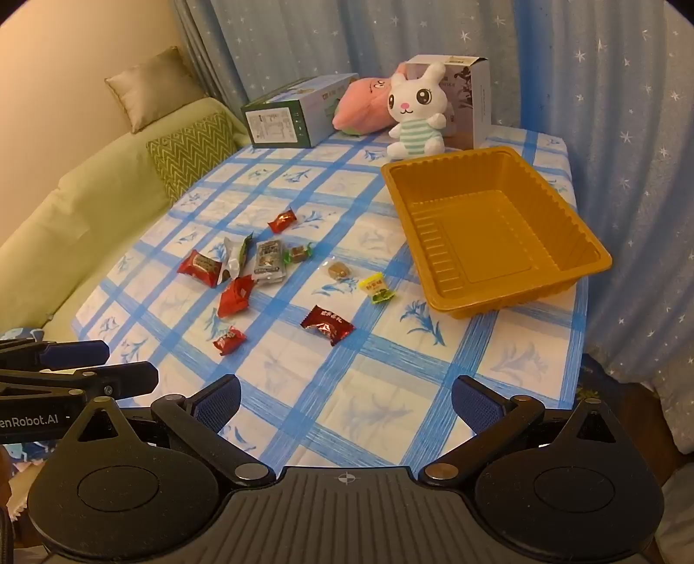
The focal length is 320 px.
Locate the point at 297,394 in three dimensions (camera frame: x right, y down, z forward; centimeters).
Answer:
(-5.0, 9.7, 32.4)

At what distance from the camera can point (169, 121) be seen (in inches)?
48.11

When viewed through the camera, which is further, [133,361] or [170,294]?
[170,294]

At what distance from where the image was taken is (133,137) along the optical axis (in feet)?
3.806

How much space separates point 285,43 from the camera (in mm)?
937

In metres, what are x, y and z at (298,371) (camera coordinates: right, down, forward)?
(-0.051, 0.076, 0.341)

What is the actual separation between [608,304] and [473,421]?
919 millimetres

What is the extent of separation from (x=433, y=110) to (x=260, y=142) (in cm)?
47.5

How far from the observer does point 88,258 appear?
1174 mm

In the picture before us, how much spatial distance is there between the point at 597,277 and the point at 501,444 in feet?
3.086

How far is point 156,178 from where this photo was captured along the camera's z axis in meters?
1.269

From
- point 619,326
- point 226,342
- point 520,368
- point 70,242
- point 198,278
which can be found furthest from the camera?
point 70,242

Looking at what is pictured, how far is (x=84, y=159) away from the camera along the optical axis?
1104 mm

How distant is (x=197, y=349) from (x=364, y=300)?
0.737ft

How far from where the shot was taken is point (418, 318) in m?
0.352

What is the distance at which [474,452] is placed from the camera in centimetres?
6.3

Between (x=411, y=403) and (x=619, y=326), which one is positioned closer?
(x=411, y=403)

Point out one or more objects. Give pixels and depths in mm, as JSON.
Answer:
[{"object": "small red candy", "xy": [229, 339], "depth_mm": 369}, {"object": "brown sweet", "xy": [337, 271], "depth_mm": 411}, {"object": "white plush rabbit", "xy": [417, 111], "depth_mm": 491}, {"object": "yellow candy", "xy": [378, 289], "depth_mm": 377}, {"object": "dark red packet", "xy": [328, 326], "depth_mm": 354}, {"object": "green box", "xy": [291, 117], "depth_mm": 657}]
